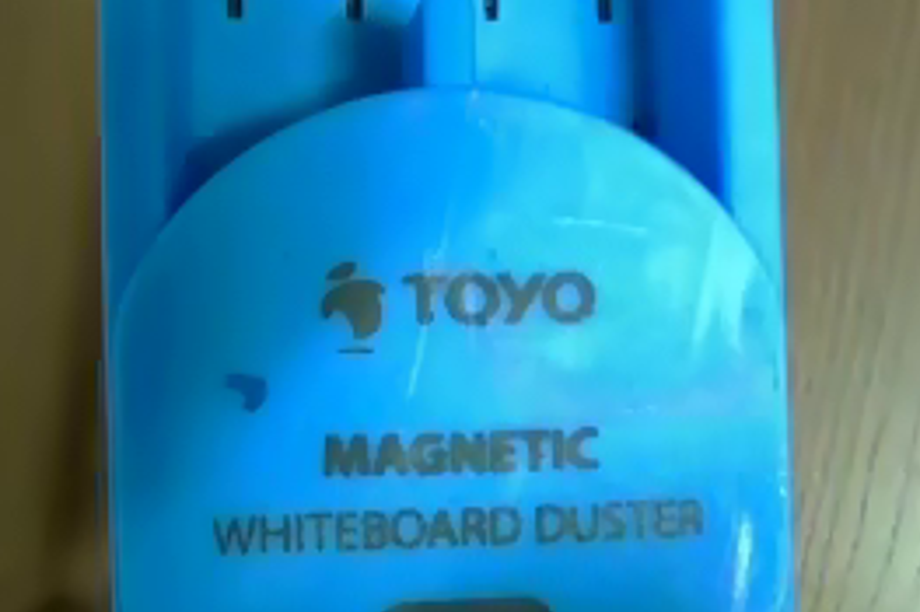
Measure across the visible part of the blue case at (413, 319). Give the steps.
Physical size ≈ 4.7 cm
Edge pixels: (110, 327), (782, 310)
Size in the image = √((782 − 110)² + (327 − 310)²) = 672 px
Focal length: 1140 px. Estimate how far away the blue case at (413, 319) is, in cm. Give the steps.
Depth = focal length × physical size ÷ size in the image = 1140 × 4.7 ÷ 672 = 8.0 cm
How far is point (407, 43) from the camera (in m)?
0.085
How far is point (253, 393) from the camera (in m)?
0.078
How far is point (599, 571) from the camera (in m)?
0.080
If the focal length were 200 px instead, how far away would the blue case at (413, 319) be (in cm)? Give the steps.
Depth = focal length × physical size ÷ size in the image = 200 × 4.7 ÷ 672 = 1.4 cm
